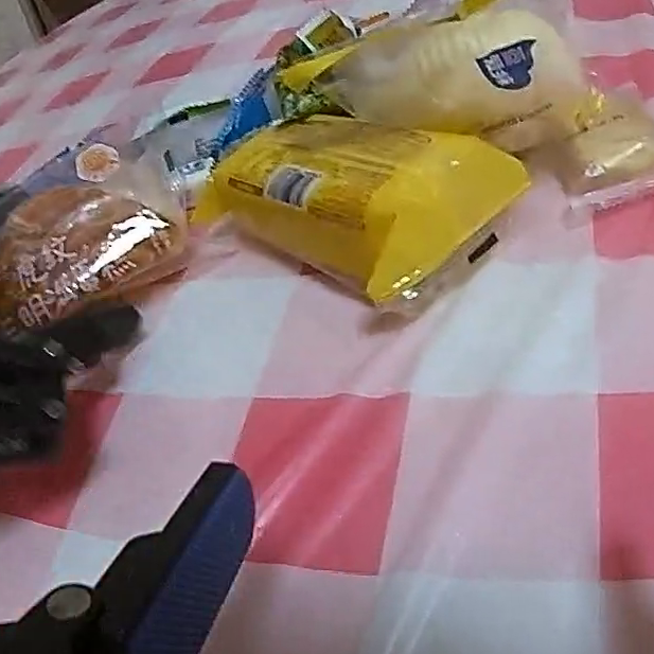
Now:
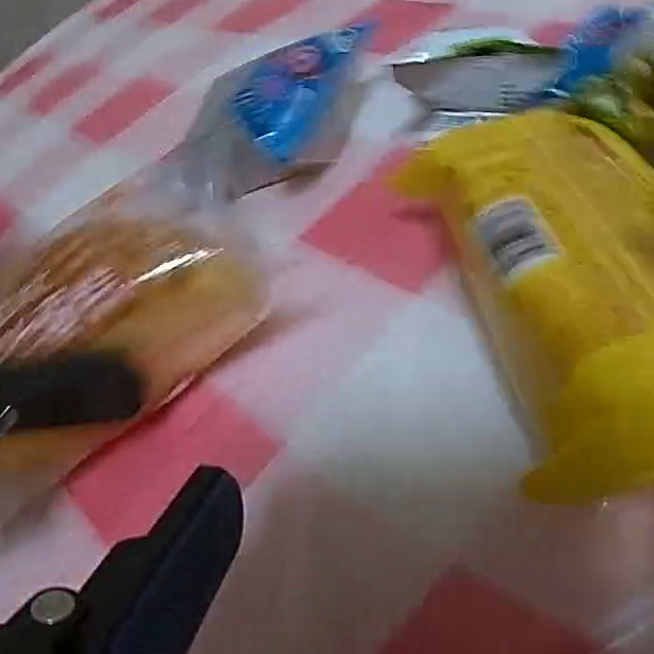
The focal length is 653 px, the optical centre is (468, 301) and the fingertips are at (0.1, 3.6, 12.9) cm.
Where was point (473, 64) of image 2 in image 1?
[178, 133]
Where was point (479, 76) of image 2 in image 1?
[178, 139]
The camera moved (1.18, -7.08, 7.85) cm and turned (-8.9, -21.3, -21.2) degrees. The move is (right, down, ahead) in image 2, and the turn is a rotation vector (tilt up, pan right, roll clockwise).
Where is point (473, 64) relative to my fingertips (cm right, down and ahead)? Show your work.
Same point in image 1: (178, 133)
Lens distortion: too large to triangulate
Depth by eye ≈ 20.6 cm
Right of the camera ≈ 0.1 cm
Down from the camera ≈ -7.8 cm
Offset = (right, down, depth) − fingertips = (0.1, -7.8, 20.6) − (0.1, 3.6, 12.9) = (0.0, -11.4, 7.7) cm
Between the fingers? no
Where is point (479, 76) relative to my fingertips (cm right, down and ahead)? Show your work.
Same point in image 1: (178, 139)
Lens distortion: too large to triangulate
Depth by eye ≈ 20.9 cm
Right of the camera ≈ 0.4 cm
Down from the camera ≈ -7.5 cm
Offset = (right, down, depth) − fingertips = (0.4, -7.5, 20.9) − (0.1, 3.6, 12.9) = (0.3, -11.1, 8.0) cm
Between the fingers? no
